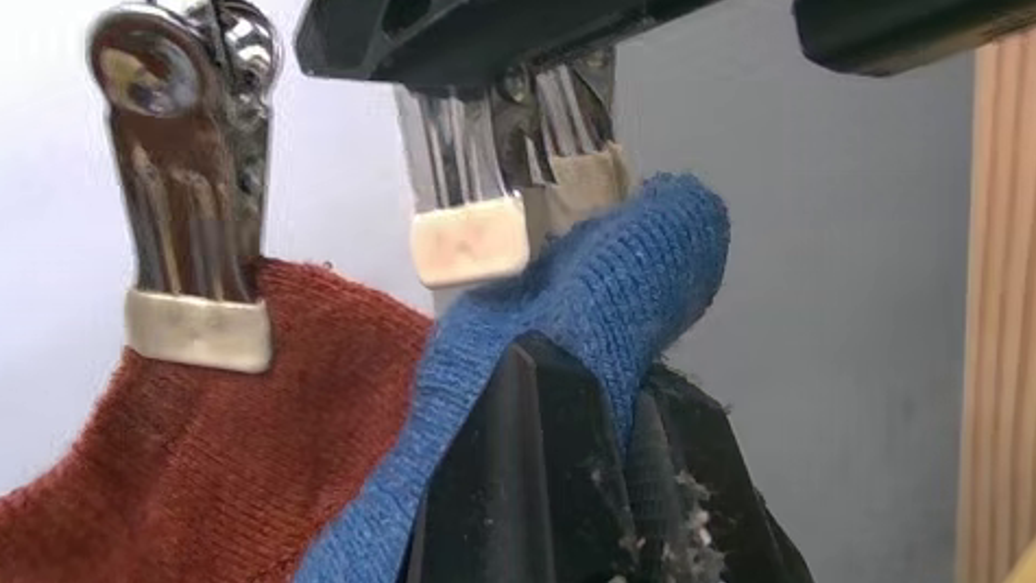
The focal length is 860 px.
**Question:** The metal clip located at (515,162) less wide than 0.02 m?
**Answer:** no

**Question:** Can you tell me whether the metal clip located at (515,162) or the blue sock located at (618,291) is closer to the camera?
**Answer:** the blue sock

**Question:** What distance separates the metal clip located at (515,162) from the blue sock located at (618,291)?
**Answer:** 0.034 m

